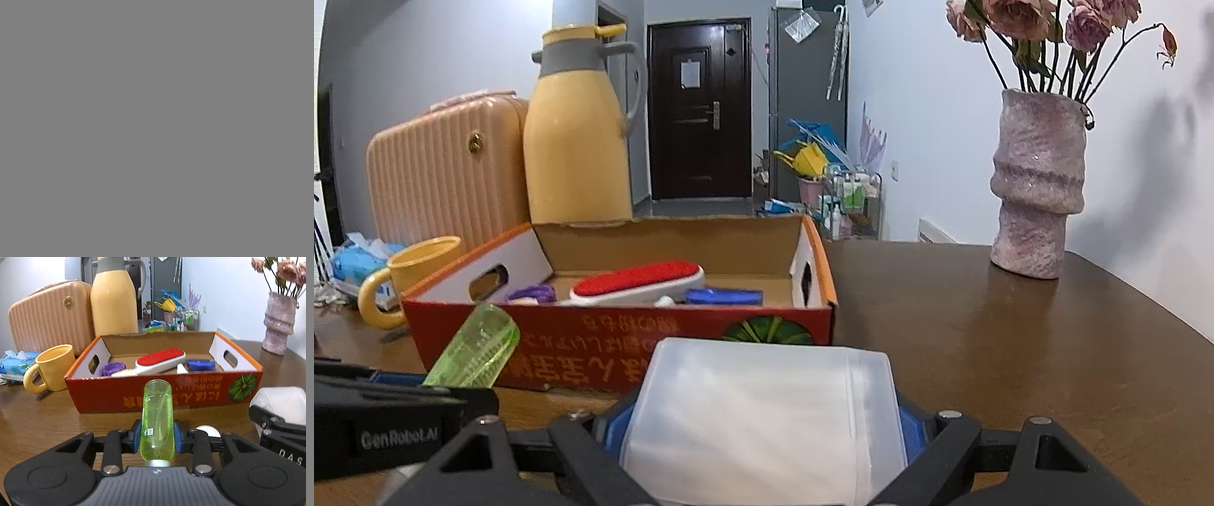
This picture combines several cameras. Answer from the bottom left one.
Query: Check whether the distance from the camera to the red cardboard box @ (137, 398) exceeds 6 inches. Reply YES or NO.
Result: YES.
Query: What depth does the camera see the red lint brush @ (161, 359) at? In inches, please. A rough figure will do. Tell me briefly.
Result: Approximately 14 inches.
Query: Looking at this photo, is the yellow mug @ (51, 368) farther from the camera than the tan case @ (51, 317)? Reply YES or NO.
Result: NO.
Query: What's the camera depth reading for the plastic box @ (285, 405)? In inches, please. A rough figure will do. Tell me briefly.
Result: Roughly 5 inches from the viewpoint.
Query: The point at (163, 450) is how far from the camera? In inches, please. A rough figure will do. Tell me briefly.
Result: Around 5 inches.
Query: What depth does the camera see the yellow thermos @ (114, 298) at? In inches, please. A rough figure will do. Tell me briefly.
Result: 15 inches or so.
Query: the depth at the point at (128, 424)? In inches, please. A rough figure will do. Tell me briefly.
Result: Maybe 9 inches.
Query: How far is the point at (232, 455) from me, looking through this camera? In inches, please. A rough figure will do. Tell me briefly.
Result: Maybe 3 inches.
